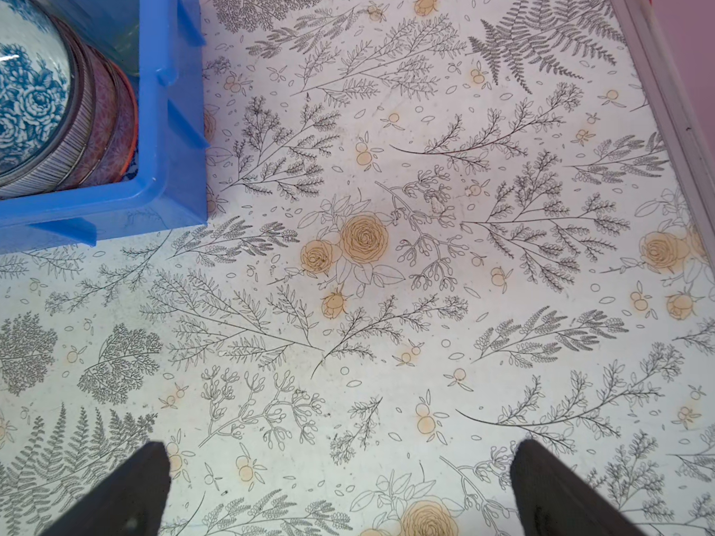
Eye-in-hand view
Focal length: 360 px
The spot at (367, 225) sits 29.3 cm from the camera.
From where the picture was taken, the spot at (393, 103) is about 30.9 cm away.
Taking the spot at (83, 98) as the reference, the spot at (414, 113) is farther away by 10.2 cm.
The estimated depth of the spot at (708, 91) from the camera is 31.4 cm.
